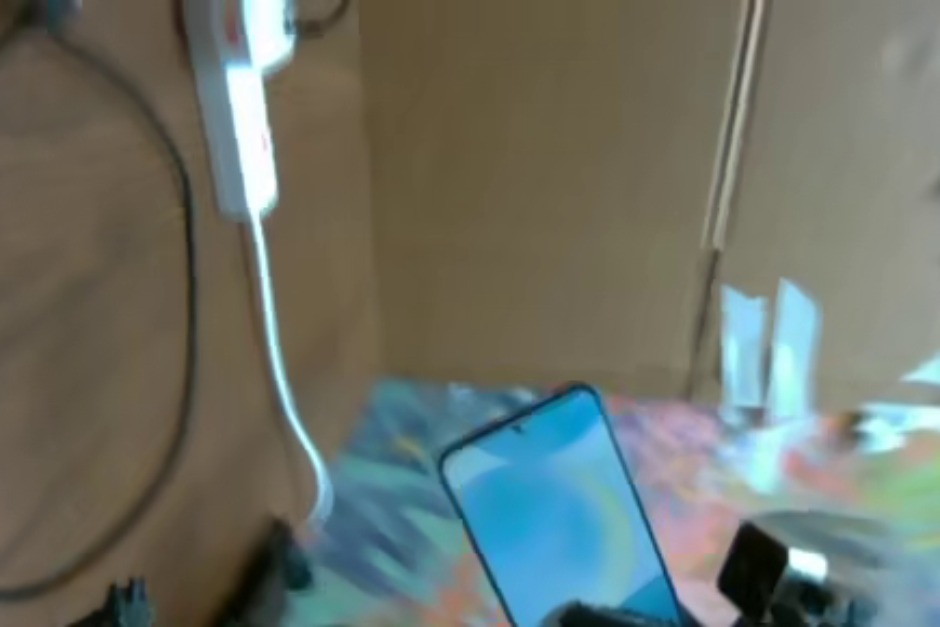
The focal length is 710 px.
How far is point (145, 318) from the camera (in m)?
0.435
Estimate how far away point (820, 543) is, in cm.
111.2
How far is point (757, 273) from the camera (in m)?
0.905
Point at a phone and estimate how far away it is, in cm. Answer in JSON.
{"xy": [536, 476], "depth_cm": 30.1}
